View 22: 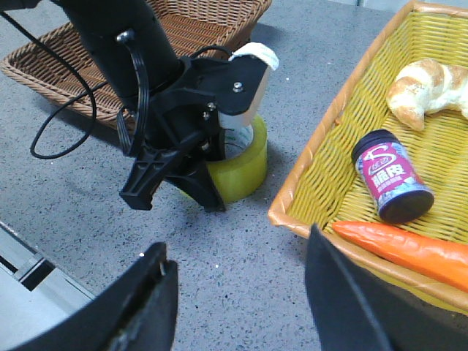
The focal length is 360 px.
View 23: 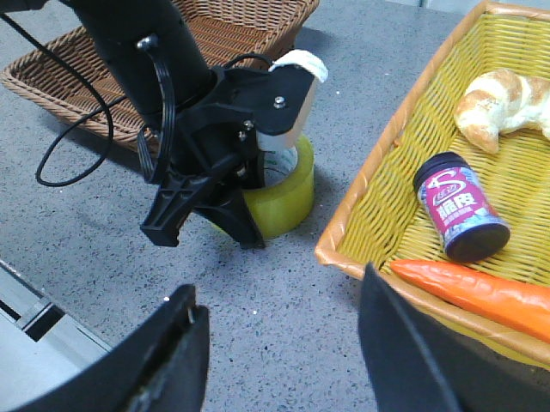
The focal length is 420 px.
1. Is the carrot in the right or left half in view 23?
right
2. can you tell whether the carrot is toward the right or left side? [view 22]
right
